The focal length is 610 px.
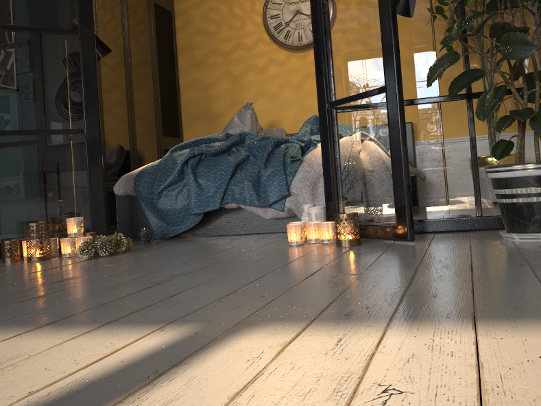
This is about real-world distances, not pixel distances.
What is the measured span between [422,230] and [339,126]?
0.64 metres

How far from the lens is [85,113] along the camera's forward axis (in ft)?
11.1

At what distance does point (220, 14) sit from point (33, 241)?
12.1 ft

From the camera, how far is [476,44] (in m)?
2.78

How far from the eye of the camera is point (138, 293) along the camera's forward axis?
1.80 metres

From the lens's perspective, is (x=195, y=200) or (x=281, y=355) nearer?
(x=281, y=355)

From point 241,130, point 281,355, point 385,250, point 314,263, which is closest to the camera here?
point 281,355

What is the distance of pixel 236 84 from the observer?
598 cm

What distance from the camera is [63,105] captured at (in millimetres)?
3332

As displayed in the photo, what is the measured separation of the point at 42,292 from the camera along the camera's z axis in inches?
77.5

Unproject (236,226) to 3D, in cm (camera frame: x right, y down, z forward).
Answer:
(-21, 14, 373)

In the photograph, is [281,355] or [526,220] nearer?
[281,355]

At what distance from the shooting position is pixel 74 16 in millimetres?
3360

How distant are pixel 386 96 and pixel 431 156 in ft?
1.62

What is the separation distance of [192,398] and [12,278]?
1806mm

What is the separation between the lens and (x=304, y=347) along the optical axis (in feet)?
3.44

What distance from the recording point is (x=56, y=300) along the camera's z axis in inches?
70.2

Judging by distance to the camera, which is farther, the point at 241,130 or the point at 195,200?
the point at 241,130

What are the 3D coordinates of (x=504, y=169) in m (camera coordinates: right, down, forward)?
(0.89, -0.13, 2.28)

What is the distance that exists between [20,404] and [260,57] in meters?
5.29

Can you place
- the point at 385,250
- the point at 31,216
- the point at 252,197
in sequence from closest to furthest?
the point at 385,250
the point at 31,216
the point at 252,197

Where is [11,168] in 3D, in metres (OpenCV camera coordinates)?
(-1.34, -0.18, 3.22)

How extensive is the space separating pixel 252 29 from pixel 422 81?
337cm
